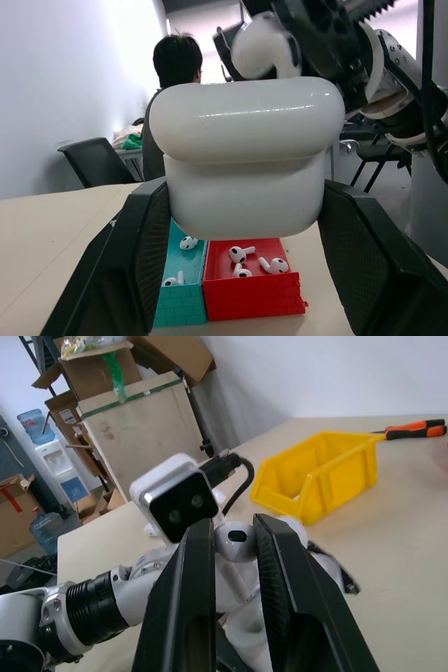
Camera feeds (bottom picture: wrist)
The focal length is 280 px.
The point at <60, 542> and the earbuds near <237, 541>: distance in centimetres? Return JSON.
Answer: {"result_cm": 69.4}
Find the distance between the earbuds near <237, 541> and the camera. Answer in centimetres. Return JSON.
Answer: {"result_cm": 9.9}
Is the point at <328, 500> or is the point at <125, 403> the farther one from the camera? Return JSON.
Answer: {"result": "point at <125, 403>"}
